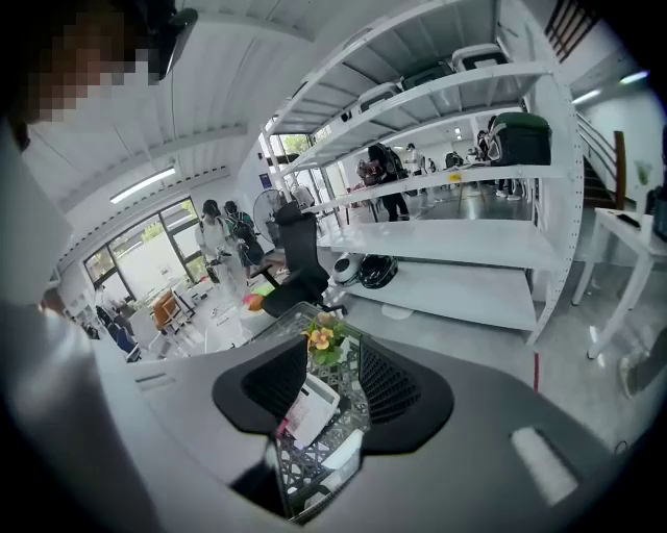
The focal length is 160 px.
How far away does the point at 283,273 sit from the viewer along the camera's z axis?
268.6cm

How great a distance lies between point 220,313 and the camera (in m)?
2.159

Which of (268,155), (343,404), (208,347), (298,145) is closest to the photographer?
(343,404)

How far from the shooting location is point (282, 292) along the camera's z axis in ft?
4.402

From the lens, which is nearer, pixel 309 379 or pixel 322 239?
pixel 309 379

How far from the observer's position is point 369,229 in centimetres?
151.4

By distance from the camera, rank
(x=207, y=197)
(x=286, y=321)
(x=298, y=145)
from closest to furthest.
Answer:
(x=286, y=321) → (x=207, y=197) → (x=298, y=145)

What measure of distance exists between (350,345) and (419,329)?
885mm

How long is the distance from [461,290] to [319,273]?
1121 millimetres

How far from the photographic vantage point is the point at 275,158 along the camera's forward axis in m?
1.301

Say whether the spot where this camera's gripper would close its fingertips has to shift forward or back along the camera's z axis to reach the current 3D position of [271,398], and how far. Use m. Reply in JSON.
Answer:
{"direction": "back", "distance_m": 0.049}

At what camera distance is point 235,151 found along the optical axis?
271.1 cm

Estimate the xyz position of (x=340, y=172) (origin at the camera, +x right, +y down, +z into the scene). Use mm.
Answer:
(217, -3665, 6130)

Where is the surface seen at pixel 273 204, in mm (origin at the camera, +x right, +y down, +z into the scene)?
(-1766, -1564, 4201)

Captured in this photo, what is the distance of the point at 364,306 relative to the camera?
1475 millimetres

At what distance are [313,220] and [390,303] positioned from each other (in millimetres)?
918

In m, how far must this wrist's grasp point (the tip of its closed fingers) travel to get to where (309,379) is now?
0.357

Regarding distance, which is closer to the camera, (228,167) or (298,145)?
(228,167)

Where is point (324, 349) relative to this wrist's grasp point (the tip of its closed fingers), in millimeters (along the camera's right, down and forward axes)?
(-19, 167, 244)

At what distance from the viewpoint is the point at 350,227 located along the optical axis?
5.876 feet

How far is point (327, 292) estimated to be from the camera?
1883mm

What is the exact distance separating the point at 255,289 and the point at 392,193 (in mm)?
1919

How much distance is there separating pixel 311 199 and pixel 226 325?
4.498m

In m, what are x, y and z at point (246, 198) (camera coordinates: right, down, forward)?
(-2.415, -1.655, 3.790)

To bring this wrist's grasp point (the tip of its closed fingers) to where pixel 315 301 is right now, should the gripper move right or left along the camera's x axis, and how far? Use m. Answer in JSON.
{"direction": "left", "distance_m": 0.147}

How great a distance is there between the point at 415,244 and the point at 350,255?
799 millimetres

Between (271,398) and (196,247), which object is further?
(196,247)
